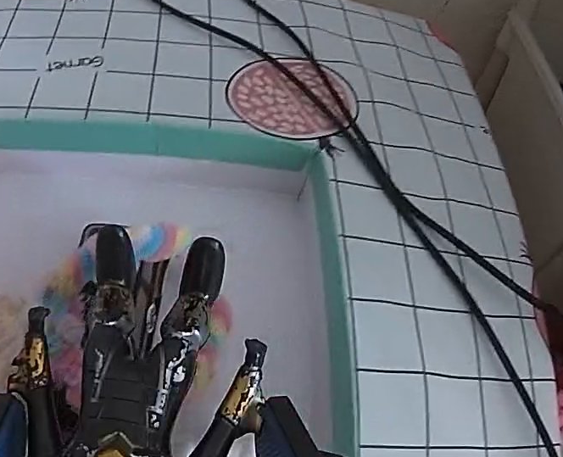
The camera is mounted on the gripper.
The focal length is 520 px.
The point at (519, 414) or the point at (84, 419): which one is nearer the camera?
point at (84, 419)
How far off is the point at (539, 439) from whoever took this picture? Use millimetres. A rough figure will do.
188
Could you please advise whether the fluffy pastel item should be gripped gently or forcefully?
Gently
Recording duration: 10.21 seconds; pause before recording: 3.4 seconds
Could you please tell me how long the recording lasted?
The recording lasted 10.21 seconds.
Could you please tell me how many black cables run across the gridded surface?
Two black cables
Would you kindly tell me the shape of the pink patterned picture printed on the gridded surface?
The pink patterned picture is oval.
